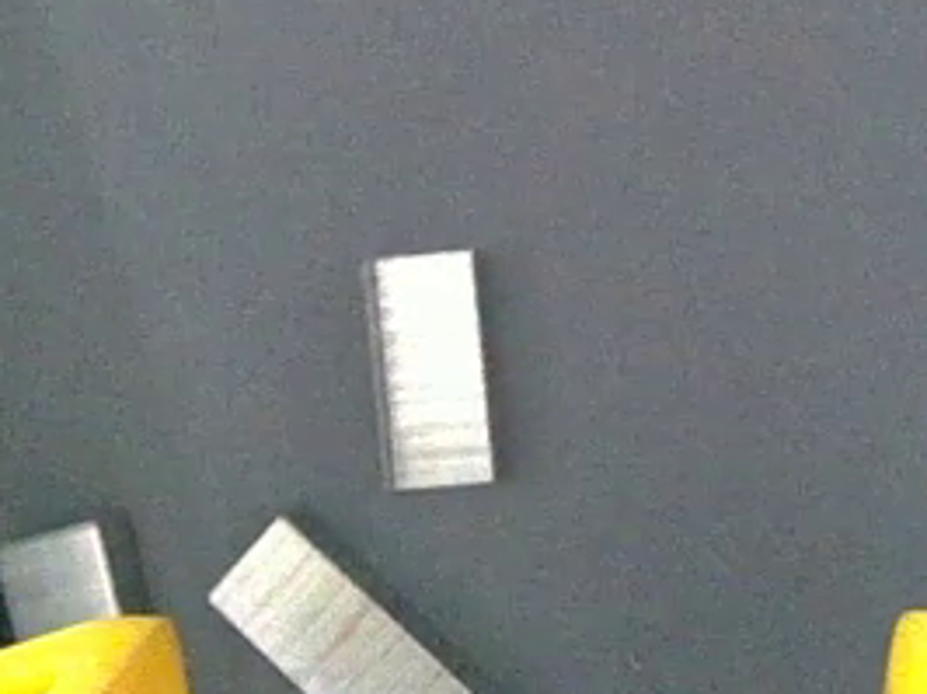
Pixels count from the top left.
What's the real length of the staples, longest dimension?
2.5 cm
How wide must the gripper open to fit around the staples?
1.1 cm
